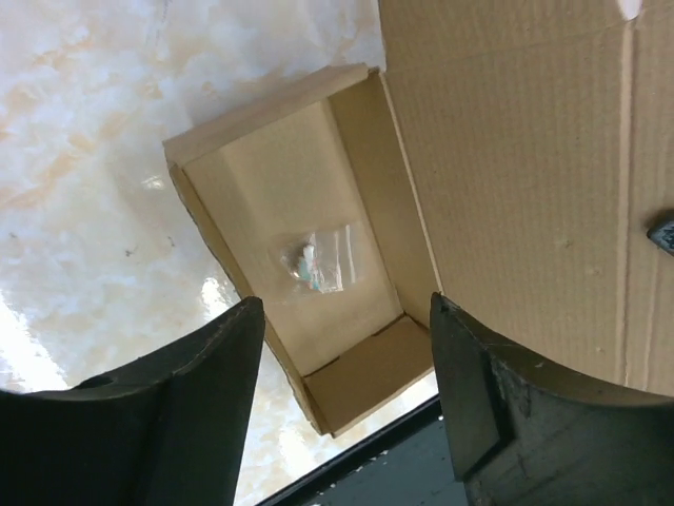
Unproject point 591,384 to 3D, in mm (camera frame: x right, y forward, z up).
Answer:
(44, 72, -23)

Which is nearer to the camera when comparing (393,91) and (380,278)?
(393,91)

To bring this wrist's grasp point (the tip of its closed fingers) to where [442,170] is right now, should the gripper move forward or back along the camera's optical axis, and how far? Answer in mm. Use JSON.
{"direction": "forward", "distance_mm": 42}

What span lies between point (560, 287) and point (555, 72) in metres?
0.099

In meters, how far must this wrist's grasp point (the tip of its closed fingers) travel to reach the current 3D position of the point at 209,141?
0.087

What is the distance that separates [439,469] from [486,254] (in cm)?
22.5

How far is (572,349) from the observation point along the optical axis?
8.33 inches

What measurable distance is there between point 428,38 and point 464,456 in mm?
142

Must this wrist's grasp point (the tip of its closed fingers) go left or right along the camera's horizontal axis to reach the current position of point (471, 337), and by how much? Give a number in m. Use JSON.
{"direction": "right", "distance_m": 0.030}

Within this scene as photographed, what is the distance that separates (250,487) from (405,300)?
17.1 centimetres

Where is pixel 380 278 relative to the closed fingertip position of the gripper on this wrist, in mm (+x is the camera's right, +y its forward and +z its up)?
(26, 140, 2)

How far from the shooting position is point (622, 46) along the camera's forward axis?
123 mm

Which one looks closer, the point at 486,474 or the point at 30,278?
the point at 486,474

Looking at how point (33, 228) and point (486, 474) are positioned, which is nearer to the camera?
point (486, 474)

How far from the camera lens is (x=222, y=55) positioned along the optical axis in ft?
0.753

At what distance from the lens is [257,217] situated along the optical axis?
253mm

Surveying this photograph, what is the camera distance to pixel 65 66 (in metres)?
0.205

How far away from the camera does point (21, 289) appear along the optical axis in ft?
0.710

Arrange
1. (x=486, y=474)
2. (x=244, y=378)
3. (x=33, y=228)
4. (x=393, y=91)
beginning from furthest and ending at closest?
(x=33, y=228) → (x=393, y=91) → (x=244, y=378) → (x=486, y=474)

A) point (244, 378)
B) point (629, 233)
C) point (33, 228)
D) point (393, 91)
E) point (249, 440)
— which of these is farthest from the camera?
point (249, 440)

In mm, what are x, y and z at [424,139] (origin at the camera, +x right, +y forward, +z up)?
(38, 187, 52)

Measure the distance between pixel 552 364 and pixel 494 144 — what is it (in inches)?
4.22

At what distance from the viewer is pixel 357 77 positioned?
18.4 centimetres

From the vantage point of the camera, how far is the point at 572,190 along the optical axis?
0.159m

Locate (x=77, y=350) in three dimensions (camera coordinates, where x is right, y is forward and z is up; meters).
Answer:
(-0.151, 0.231, -0.055)

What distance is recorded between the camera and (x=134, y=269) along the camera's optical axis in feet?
0.767

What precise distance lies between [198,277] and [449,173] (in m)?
0.156
